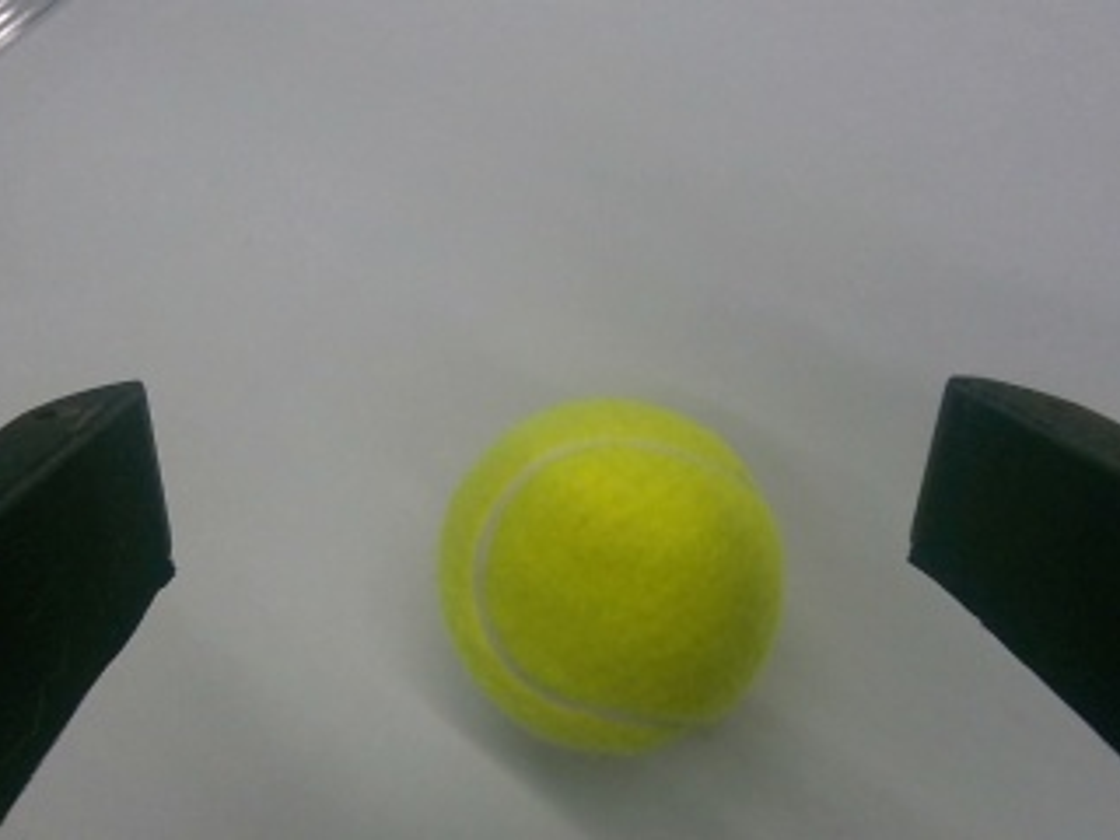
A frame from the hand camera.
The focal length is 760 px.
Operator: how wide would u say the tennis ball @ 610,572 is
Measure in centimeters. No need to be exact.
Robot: That'd be about 6 centimeters.
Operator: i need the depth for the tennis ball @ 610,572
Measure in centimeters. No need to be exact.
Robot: Depth: 12 centimeters.
